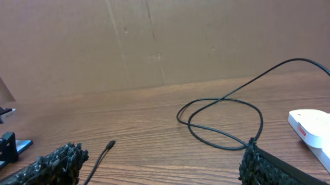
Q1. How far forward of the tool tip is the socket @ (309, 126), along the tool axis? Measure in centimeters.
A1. 14.8 centimeters

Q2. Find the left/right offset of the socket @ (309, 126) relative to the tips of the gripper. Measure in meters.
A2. 0.233 meters to the right

